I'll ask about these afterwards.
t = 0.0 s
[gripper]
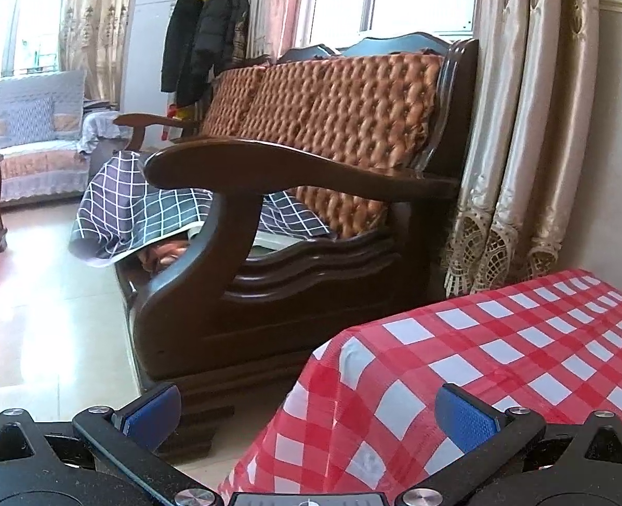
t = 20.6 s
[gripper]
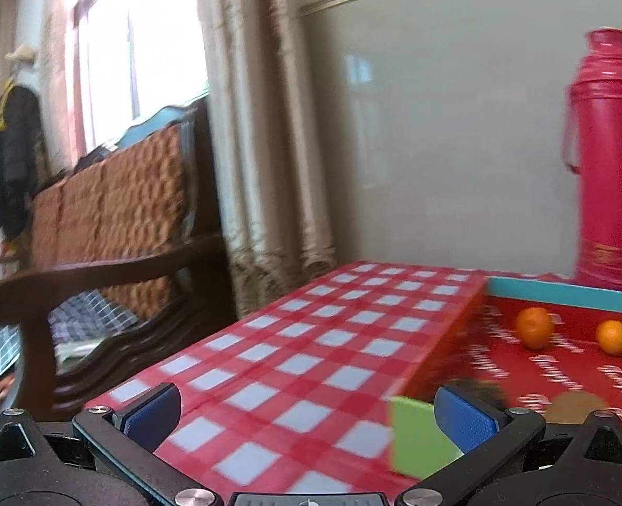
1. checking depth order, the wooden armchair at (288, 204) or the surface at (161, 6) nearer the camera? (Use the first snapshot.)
The wooden armchair at (288, 204)
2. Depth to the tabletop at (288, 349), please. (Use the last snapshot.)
0.39 m
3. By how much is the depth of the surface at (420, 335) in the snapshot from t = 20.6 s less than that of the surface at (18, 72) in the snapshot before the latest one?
1.84 m
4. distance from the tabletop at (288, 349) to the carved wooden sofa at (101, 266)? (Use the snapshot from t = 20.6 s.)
0.39 m
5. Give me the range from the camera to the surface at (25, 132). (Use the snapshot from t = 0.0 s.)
2.06 m
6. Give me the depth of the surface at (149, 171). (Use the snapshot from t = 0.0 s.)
0.43 m
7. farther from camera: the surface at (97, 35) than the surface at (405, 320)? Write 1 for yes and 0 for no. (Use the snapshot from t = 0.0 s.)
1
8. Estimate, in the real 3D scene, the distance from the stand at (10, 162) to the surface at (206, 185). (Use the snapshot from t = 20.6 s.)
1.57 m
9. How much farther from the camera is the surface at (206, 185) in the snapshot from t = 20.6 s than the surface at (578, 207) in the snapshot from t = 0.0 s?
0.21 m
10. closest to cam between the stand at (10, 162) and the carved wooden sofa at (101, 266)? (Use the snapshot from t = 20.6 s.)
The carved wooden sofa
